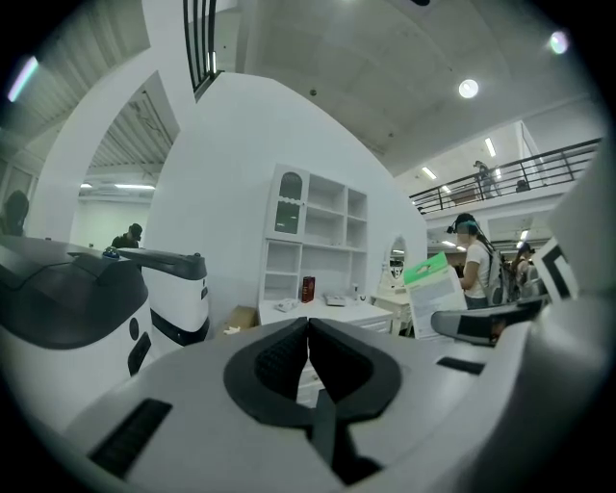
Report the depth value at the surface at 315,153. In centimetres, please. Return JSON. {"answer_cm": 159.1}
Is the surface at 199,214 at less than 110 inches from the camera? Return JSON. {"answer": true}
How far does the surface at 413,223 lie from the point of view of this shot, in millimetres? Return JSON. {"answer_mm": 2212}
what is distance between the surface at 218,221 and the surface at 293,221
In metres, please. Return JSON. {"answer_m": 0.702}
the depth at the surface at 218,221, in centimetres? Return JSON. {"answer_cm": 120.1}
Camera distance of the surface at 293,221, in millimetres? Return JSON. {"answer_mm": 1162}
